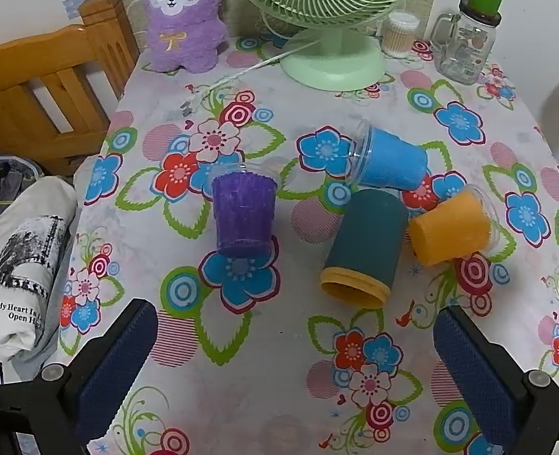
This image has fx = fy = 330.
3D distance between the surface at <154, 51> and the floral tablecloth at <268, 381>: 50.0 cm
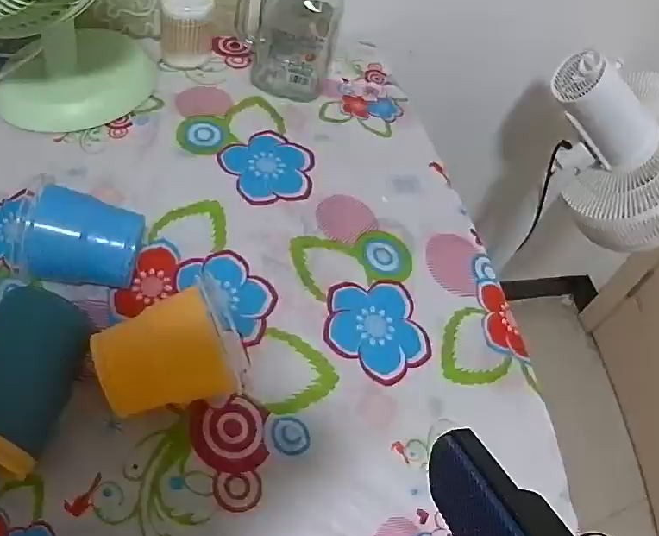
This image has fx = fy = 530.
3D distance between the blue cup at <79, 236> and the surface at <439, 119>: 62.6 cm
